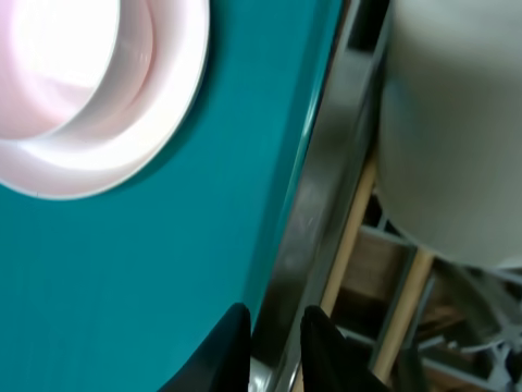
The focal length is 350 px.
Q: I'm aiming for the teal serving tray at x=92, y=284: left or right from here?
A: Left.
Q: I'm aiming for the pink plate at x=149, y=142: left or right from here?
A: Left.
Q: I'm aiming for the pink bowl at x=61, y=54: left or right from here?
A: Left.
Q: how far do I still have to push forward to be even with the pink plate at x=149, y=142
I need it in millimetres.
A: Roughly 114 mm.
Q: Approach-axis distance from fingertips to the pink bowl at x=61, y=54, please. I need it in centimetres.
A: Roughly 14.9 cm.
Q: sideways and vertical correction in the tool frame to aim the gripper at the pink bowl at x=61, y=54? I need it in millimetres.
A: Left 127 mm; up 60 mm.
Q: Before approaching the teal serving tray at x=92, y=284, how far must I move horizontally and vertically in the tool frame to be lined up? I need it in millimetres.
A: Left 117 mm; down 75 mm.
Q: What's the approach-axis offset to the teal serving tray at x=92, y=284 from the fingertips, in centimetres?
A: Roughly 10.7 cm.
